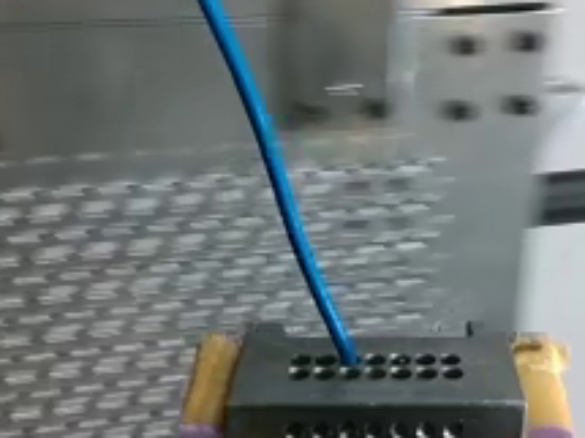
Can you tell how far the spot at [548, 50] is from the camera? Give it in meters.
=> Its depth is about 0.377 m.
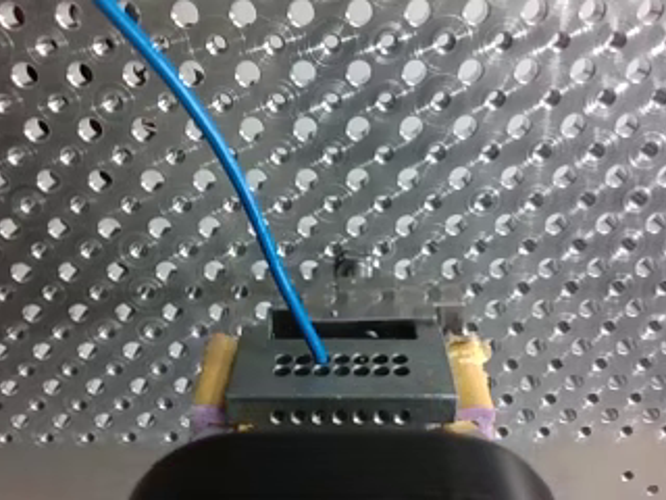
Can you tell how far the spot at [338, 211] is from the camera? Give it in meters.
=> Its depth is about 0.251 m.
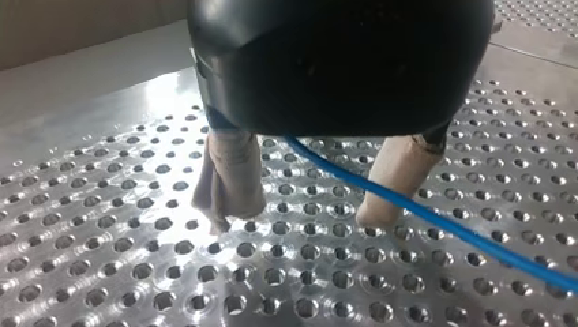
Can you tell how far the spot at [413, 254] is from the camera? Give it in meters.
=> Its depth is about 0.181 m.
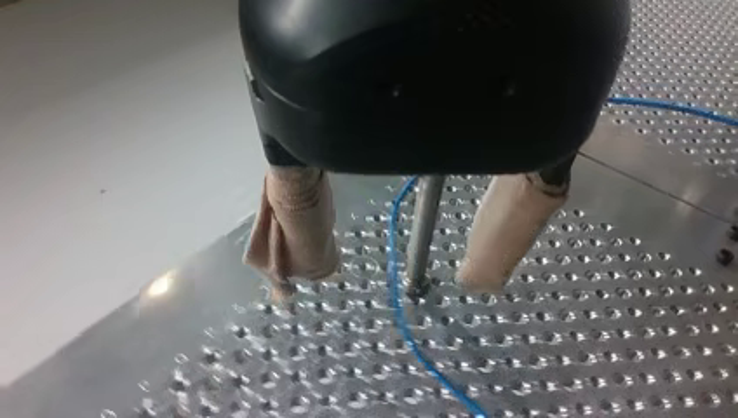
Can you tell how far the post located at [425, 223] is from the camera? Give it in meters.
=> Its depth is about 0.275 m.
